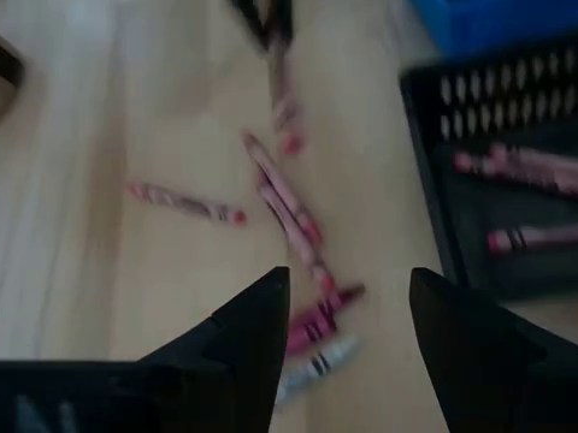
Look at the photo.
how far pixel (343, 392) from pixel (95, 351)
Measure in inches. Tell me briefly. Measured in 3D, the distance from pixel (343, 392) to pixel (95, 351) is 6 in.
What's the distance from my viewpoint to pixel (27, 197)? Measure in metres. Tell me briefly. Along the camera's viewing axis, pixel (27, 197) is 0.30 m out.
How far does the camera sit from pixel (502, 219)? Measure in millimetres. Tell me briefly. Looking through the camera, pixel (502, 219) is about 186 mm away.
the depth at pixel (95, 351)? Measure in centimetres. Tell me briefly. Pixel (95, 351) has a depth from the camera of 23 cm.
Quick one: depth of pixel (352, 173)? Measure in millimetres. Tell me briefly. The distance from the camera to pixel (352, 173) is 225 mm.
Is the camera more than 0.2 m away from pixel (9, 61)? Yes
